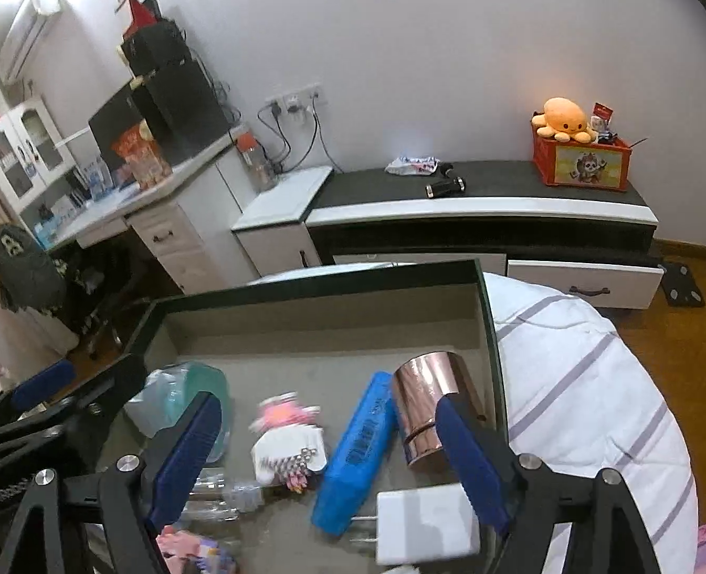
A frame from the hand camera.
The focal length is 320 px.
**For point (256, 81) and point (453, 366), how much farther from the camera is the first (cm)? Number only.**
89

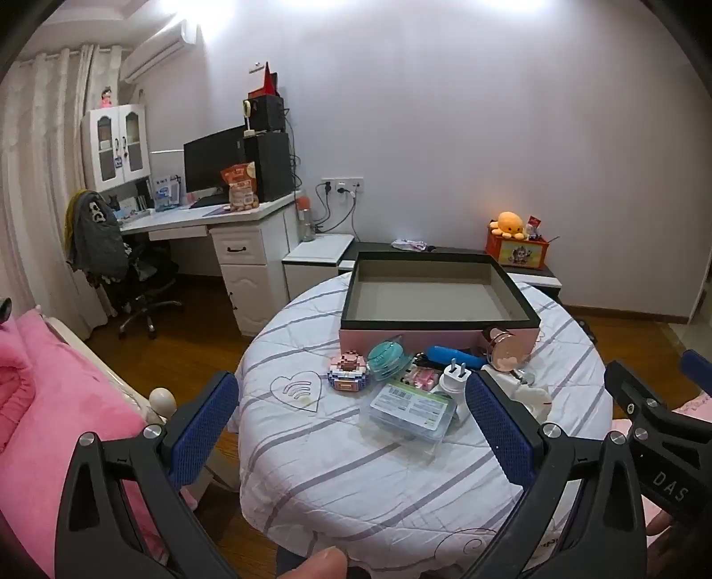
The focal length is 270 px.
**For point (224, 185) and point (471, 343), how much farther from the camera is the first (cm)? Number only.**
115

